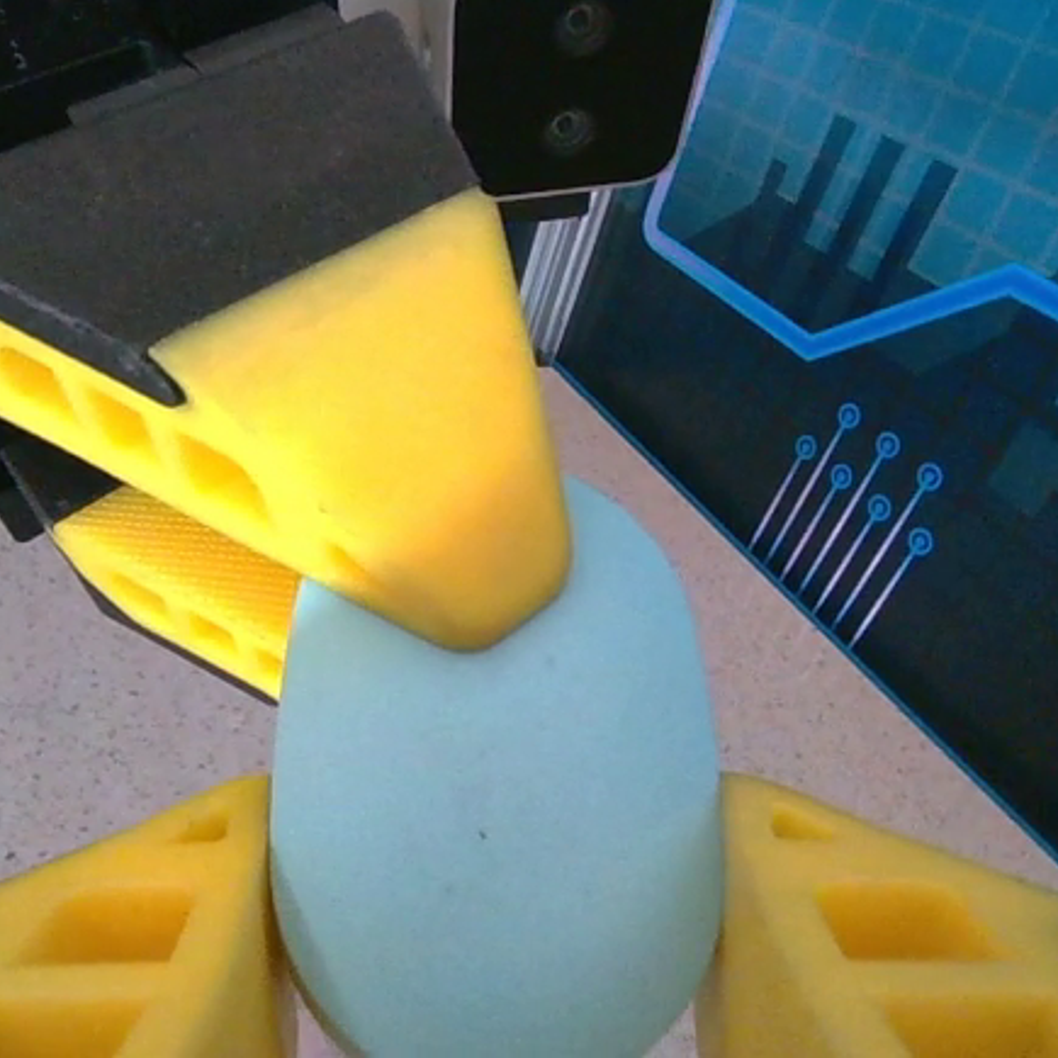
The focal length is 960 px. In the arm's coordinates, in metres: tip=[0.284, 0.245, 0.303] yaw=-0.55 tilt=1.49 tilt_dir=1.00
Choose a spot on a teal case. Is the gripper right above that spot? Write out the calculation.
Teal case: at (494, 840)
Going straight down, the gripper lands at: (499, 837)
Offset right in the image ≈ -0.005 m
Offset up in the image ≈ -0.011 m
Image right, in the arm's axes = (cos(yaw), sin(yaw)) = (cos(-0.55), sin(-0.55)) = (0.853, -0.523)
Image up, in the arm's axes = (-sin(yaw), cos(yaw)) = (0.523, 0.853)
Move = offset right × image right + offset up × image up = -0.005 × (0.853, -0.523) + (-0.011) × (0.523, 0.853) = (-0.010, -0.007) m
New position = tip + move = (0.284, 0.245) + (-0.010, -0.007) = (0.274, 0.238) m
Distance to move = √((-0.010)² + (-0.007)²) = 0.012 m
Lined up (within 0.02 m)? 0.012 < 0.02, so yes
